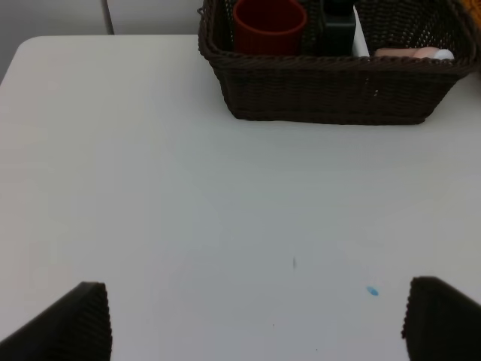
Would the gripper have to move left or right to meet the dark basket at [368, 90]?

Right

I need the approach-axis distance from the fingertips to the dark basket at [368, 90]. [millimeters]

374 mm

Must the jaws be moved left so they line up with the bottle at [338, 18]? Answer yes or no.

No

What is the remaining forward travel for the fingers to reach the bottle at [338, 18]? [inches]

15.5 in

